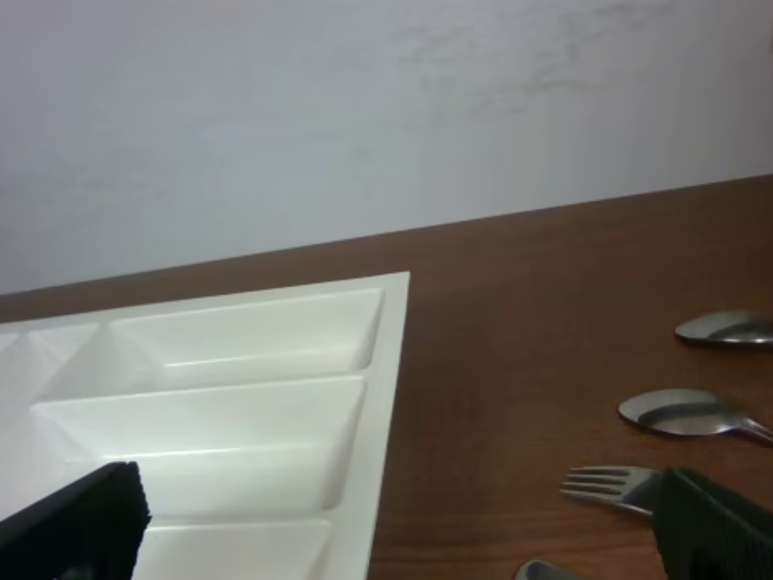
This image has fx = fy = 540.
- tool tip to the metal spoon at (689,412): 27.5 centimeters.
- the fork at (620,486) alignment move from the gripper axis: 11.6 centimeters to the right; 13.3 centimeters down.
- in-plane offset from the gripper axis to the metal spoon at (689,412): 17.0 centimeters to the right; 11.9 centimeters down.
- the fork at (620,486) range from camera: 27.5 centimeters.
